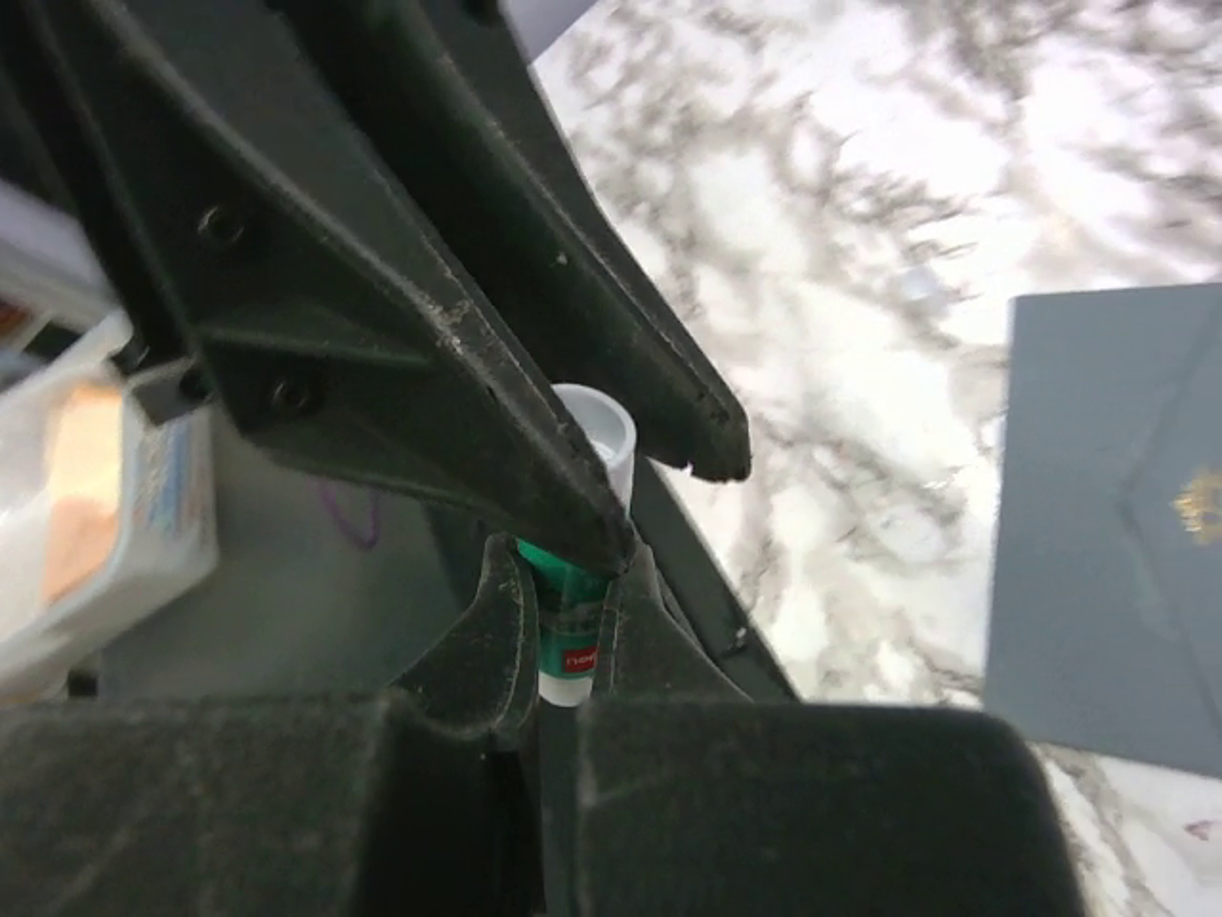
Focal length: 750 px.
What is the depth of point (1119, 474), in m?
0.341
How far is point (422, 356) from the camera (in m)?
0.101
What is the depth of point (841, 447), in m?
0.411
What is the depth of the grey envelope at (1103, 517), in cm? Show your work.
Physical size ≈ 21.7 cm
Opposite edges: (1103, 293), (1103, 751)
Apparent size = 751 - 293 = 458 px
Distance from the camera = focal length × physical size / apparent size = 750 × 21.7 / 458 = 35.5 cm
